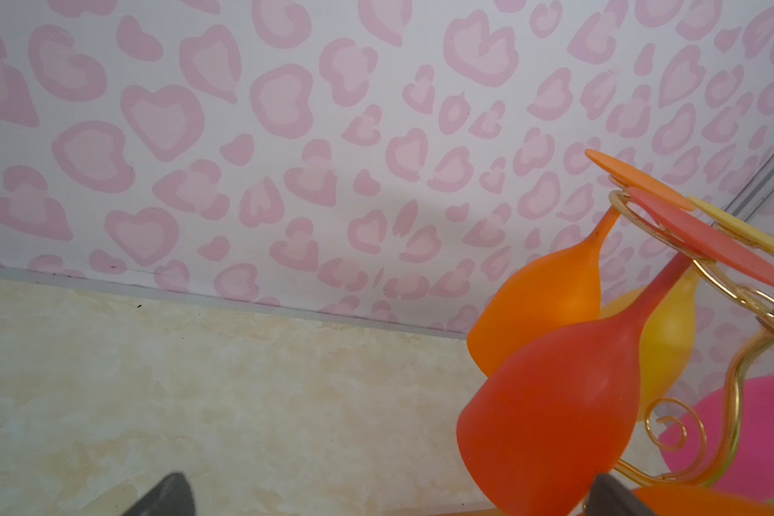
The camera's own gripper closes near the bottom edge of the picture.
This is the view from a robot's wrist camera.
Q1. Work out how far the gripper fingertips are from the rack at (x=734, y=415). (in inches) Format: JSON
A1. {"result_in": 10}

